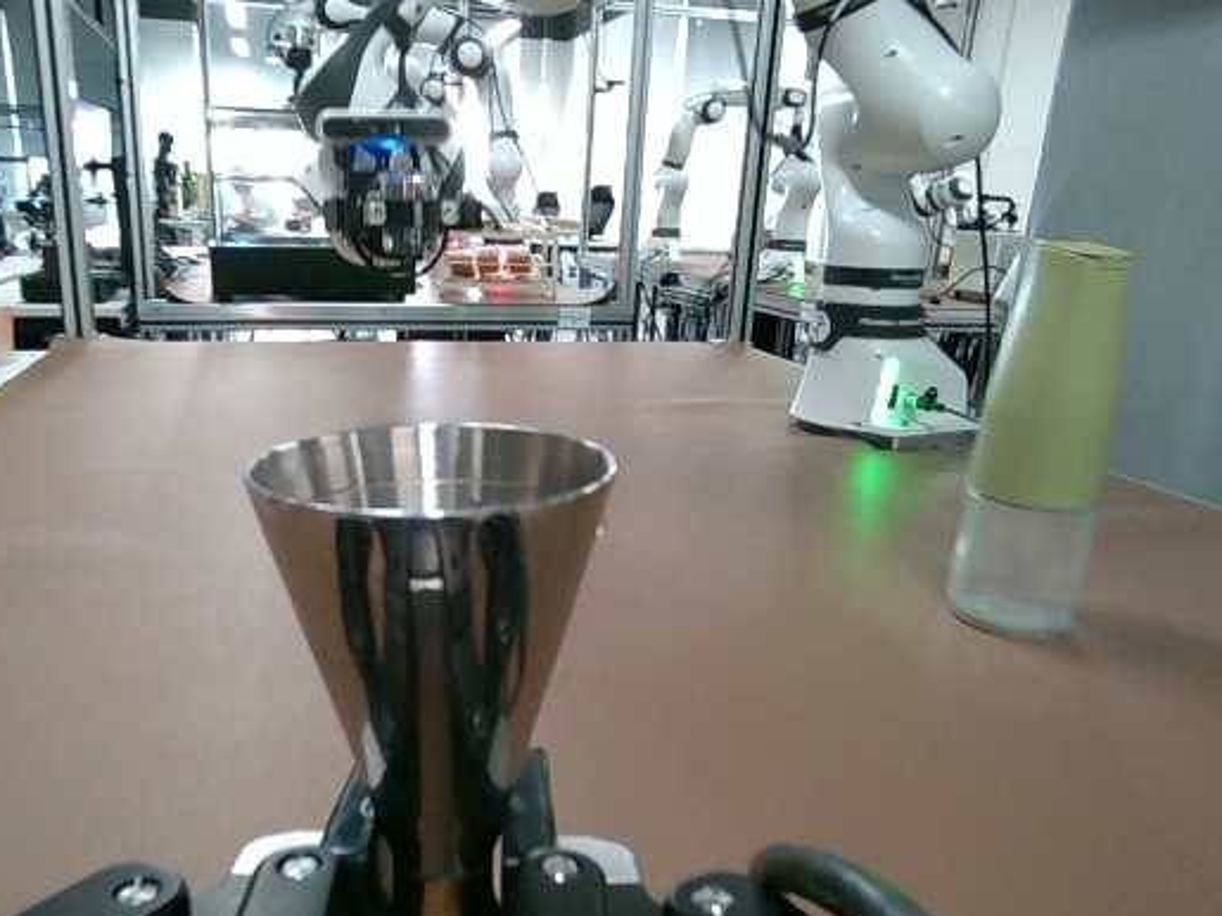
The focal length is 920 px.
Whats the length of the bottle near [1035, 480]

About 9.2 inches

